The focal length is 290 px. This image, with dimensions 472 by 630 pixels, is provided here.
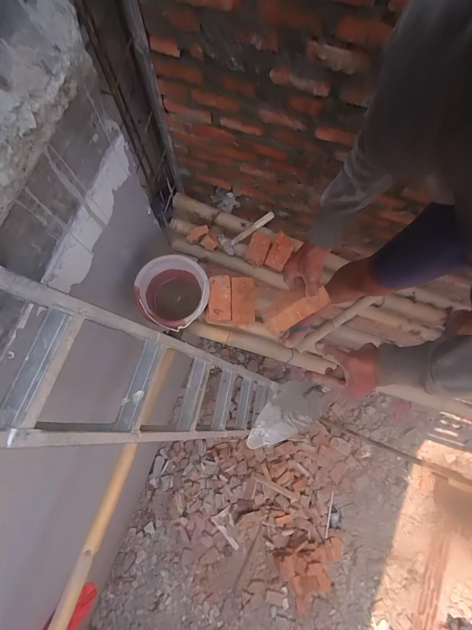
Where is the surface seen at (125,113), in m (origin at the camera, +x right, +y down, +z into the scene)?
(-0.334, -0.608, 0.891)

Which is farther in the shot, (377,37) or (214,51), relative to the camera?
(214,51)

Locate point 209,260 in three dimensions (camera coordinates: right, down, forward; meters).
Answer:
(-0.108, -0.217, 1.188)

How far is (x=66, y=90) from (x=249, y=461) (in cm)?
270.2

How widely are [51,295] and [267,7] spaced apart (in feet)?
2.378

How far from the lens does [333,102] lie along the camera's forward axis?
2.447ft

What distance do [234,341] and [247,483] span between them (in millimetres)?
1912

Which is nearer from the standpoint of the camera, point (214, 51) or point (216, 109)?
point (214, 51)

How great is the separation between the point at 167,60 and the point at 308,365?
105.6 cm

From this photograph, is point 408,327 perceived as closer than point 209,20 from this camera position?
No

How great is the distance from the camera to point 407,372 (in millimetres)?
433

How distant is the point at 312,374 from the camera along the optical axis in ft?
1.791

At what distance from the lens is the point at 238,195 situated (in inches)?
49.06

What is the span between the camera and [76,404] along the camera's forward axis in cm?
122.9

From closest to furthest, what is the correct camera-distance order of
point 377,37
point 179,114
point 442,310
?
1. point 377,37
2. point 179,114
3. point 442,310

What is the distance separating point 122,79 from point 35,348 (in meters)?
0.810

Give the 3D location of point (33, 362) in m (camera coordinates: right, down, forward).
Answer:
(-0.407, 0.095, 0.592)

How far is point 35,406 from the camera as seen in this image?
574 mm

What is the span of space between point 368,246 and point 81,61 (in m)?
1.088

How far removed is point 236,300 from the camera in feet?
3.306

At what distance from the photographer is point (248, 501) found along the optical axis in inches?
96.52

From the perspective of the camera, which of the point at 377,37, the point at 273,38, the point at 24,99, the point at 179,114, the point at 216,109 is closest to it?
the point at 24,99

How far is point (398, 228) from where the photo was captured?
1060mm
